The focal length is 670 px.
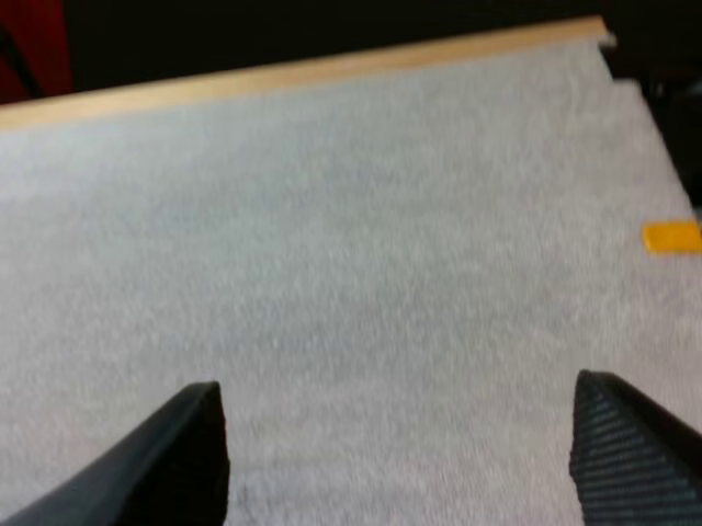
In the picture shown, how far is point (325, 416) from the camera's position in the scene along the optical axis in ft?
1.292

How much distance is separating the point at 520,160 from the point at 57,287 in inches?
15.07

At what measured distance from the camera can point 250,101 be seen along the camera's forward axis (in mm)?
699

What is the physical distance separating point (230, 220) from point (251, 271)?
7.2 cm

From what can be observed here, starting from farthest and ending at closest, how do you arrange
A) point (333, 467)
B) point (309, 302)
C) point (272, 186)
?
point (272, 186), point (309, 302), point (333, 467)

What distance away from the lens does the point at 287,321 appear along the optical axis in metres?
0.457

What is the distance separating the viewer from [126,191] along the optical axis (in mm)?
620

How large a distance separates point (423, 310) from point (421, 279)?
2.9cm

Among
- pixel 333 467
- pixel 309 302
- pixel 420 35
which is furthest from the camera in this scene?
pixel 420 35

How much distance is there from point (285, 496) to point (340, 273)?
0.173 m

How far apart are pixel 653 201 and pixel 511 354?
0.170 m

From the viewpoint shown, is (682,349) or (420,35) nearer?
(682,349)

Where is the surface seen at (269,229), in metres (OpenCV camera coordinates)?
(-0.072, -0.035, 0.537)

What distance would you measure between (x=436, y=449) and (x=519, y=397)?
5.7 cm

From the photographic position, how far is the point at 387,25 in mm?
790

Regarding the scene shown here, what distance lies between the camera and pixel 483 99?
0.615 m

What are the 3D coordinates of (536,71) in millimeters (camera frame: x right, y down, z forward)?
(167, -189, 630)

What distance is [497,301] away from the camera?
0.434m

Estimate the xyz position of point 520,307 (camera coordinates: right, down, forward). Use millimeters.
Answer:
(103, 22, 427)

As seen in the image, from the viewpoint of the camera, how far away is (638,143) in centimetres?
52.4

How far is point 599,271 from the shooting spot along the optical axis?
43.7 centimetres

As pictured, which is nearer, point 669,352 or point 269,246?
point 669,352
